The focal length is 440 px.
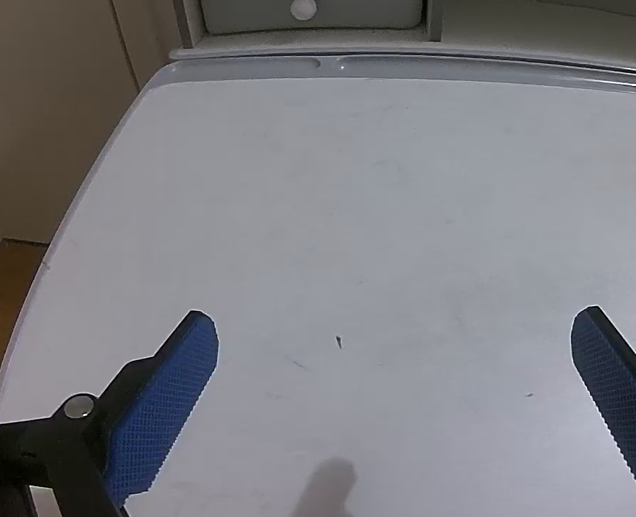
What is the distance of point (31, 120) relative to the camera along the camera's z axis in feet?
2.322

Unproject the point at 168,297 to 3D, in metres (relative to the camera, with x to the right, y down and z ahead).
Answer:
(-0.087, 0.024, 0.247)

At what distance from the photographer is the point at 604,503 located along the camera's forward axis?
14.8cm

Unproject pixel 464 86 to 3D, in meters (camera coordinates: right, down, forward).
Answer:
(0.121, -0.143, 0.334)

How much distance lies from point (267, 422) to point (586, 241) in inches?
8.16

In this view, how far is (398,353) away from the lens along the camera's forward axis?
8.36 inches

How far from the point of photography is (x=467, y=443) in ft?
0.591

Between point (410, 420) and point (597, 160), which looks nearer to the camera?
point (410, 420)

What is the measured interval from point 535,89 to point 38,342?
0.425m

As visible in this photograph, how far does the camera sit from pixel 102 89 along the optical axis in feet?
2.129

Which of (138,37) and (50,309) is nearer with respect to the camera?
(50,309)

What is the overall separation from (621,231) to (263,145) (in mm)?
255

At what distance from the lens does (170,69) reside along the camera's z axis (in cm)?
40.6

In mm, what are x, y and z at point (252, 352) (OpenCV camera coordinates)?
(-34, 48, 222)

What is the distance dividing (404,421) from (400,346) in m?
0.039

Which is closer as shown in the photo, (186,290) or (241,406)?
(241,406)

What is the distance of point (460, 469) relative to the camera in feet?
0.571

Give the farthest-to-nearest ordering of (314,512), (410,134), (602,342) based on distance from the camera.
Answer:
(410,134) → (314,512) → (602,342)

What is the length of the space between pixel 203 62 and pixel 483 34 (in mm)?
289

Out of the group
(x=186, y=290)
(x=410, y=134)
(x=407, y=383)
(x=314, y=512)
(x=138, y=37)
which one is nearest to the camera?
(x=314, y=512)

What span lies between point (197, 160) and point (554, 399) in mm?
277

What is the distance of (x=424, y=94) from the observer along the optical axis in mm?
332

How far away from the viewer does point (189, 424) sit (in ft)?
0.662
